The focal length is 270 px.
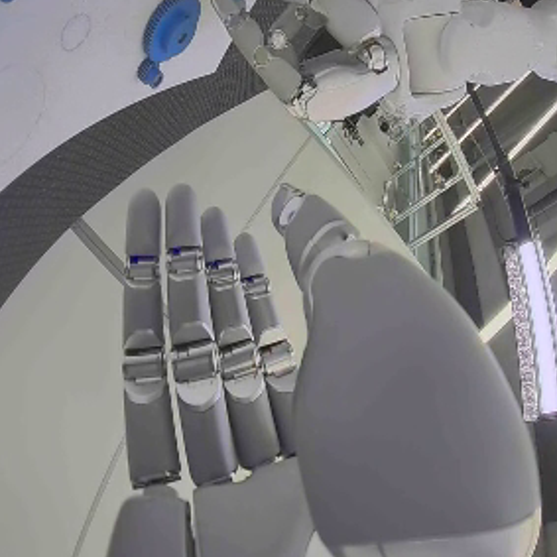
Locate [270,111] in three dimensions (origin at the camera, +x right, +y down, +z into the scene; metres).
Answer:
(-0.059, -0.666, 1.238)

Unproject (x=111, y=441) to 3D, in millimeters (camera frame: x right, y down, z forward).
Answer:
(-719, 519, 922)

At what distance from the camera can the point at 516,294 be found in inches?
18.51

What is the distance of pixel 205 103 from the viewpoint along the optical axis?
0.43 m

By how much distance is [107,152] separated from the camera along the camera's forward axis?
0.28 m

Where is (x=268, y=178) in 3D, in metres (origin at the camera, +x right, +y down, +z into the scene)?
(-0.053, -0.375, 1.218)

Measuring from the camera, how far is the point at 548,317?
1.248 ft

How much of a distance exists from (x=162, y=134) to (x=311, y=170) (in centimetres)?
99.6

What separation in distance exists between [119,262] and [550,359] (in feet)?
4.57

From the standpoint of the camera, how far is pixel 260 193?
3.944 feet

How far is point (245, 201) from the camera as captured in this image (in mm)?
1177

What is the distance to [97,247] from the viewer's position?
0.95m

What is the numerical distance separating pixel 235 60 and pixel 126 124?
0.20 meters

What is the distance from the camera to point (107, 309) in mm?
959

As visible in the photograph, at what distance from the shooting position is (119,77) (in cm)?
20.2
